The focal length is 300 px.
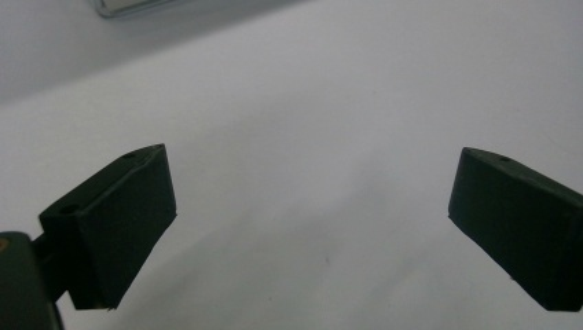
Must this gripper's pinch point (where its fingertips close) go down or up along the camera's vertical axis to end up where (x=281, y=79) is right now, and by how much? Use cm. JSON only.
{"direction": "up", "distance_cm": 5.7}

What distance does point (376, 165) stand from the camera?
0.149 meters

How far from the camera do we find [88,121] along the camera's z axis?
14.8cm

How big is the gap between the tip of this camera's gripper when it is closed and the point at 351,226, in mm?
32

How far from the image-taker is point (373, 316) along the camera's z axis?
11.2cm

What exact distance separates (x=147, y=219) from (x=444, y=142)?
0.149 m

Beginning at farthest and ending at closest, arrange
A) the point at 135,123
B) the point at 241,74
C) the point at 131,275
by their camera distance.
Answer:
the point at 241,74 > the point at 135,123 > the point at 131,275

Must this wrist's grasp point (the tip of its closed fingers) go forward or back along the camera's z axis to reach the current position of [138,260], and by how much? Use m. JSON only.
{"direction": "back", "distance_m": 0.038}

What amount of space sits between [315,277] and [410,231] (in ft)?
0.157

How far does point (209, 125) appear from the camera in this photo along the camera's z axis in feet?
0.502

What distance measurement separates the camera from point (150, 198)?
0.079 m

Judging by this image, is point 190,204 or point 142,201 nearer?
point 142,201

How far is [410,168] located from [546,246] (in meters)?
0.086

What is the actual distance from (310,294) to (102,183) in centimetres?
8.3

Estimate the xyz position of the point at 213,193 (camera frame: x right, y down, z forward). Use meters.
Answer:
(-0.034, 0.013, 0.133)

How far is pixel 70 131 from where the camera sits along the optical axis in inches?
5.66

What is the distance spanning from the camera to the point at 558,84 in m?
0.195

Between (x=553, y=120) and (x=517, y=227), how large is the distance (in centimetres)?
15.3

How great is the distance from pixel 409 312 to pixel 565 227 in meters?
0.069

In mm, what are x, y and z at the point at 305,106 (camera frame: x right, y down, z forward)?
(9, -32, 166)

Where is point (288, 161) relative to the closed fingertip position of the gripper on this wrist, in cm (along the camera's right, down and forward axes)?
(-1.2, -0.8, 3.3)

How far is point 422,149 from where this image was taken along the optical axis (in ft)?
0.514

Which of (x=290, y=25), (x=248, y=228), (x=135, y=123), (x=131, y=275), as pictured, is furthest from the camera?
(x=290, y=25)

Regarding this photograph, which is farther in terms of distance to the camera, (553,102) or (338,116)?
(553,102)

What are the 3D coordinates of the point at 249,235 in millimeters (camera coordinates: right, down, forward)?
(-17, 30, 124)

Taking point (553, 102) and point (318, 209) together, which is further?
point (553, 102)

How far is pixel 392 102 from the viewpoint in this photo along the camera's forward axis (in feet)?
0.569
